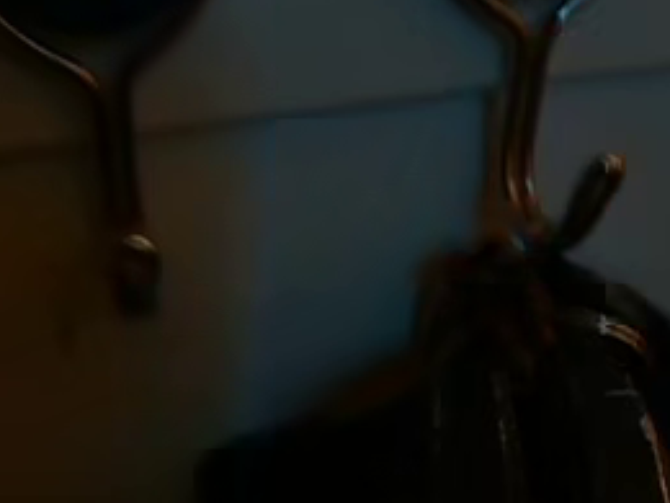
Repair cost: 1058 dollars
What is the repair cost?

1058 dollars

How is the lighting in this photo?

Very dim

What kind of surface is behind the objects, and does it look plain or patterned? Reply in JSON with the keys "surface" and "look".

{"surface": "wall or panel", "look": "plain"}

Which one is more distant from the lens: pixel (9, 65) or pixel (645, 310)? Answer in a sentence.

The more distant is pixel (645, 310).

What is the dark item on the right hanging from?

It is hanging from a metal hook.

